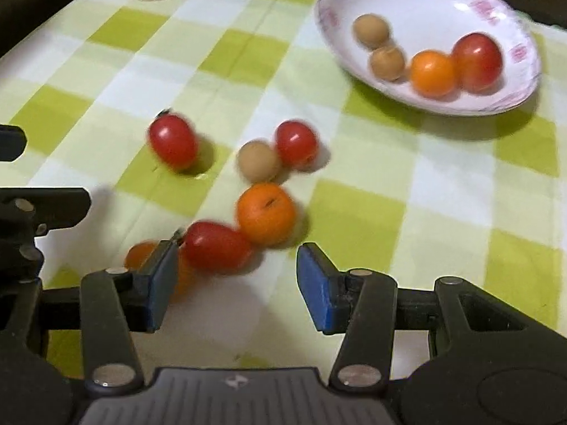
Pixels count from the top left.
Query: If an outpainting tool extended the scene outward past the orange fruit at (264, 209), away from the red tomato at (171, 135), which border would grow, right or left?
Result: Right.
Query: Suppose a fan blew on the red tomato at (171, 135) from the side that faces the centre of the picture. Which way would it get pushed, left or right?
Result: Left.
